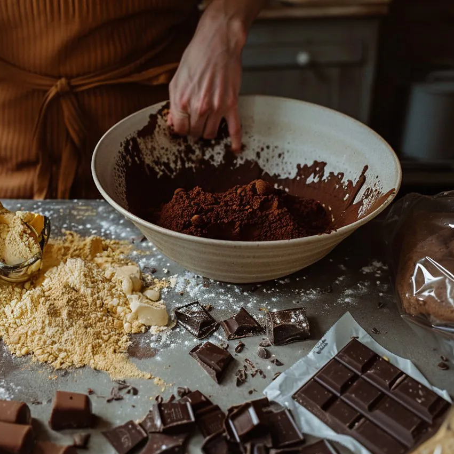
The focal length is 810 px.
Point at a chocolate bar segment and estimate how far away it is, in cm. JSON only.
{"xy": [372, 402], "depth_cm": 68.9}
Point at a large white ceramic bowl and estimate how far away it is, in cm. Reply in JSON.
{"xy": [276, 156], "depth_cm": 92.4}
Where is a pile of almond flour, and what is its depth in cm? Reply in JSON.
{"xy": [30, 310], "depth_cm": 78.9}
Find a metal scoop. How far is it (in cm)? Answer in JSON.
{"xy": [23, 266], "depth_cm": 81.0}
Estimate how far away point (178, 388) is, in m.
0.726
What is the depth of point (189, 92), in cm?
89.4
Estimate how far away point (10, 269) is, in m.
0.809
